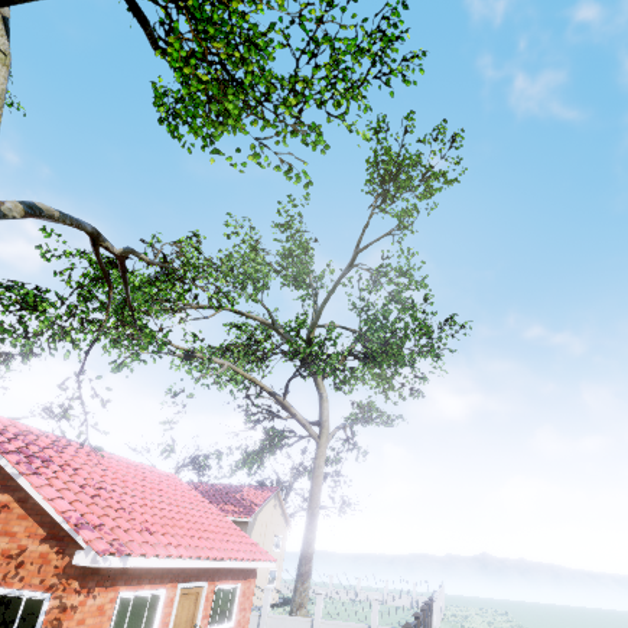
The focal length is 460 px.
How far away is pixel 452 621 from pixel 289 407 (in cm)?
2374

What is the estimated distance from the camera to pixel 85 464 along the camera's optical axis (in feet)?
48.0

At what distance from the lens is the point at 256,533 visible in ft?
127

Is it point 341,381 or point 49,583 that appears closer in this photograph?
point 49,583

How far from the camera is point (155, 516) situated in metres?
14.2

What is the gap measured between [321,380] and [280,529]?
59.7ft

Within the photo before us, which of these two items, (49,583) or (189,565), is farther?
(189,565)

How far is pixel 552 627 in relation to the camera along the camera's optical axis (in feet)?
123

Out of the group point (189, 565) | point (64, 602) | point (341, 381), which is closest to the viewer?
point (64, 602)

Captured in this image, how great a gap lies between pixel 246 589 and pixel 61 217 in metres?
14.3

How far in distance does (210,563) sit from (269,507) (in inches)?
1160

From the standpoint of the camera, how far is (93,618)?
10402 mm

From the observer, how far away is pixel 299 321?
27.0 metres

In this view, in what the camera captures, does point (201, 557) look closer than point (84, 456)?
Yes

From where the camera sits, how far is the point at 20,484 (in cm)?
1131

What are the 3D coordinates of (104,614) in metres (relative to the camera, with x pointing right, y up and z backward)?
(-4.76, -7.00, -10.72)

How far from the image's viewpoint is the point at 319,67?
48.6 ft

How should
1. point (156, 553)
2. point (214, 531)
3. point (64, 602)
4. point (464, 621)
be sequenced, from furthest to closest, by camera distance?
point (464, 621)
point (214, 531)
point (156, 553)
point (64, 602)

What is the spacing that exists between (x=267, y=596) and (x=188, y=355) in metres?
15.2

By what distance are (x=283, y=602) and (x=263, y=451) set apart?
17.0 metres

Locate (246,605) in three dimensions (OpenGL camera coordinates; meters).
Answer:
(-2.54, -11.37, -17.30)

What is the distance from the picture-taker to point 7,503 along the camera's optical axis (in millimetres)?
11502

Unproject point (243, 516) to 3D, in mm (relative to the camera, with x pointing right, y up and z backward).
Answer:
(-5551, -16737, -37355)
